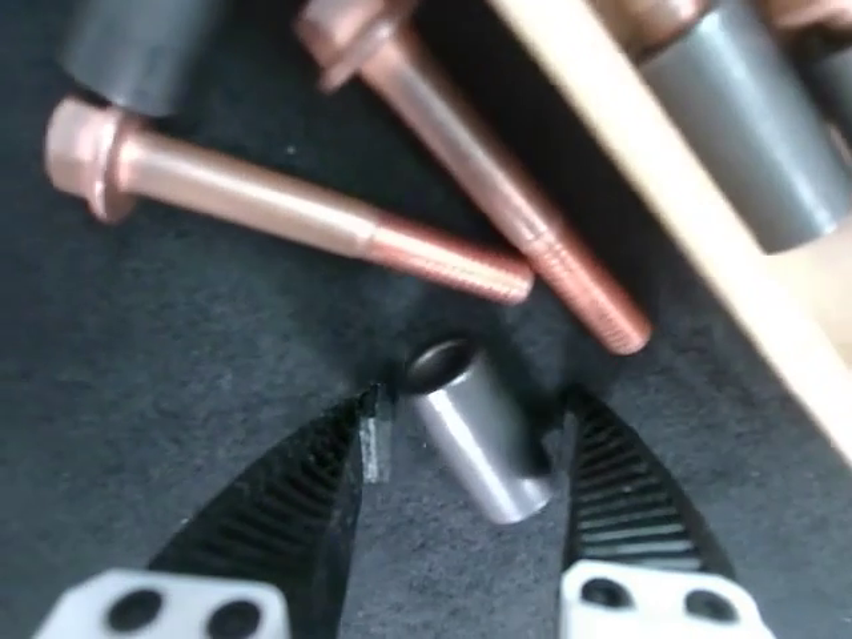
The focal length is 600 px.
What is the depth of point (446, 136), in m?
0.097
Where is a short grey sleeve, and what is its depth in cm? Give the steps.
Position in the image: (479, 433)
Opposite edges: (426, 348), (542, 507)
Size in pixels = √((542 - 426)² + (507 - 348)²) = 197 px
True size ≈ 4.3 cm
Depth = focal length · true size / size in pixels = 600 · 4.3 / 197 = 13.1 cm
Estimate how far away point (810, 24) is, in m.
0.088
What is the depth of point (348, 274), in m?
0.119
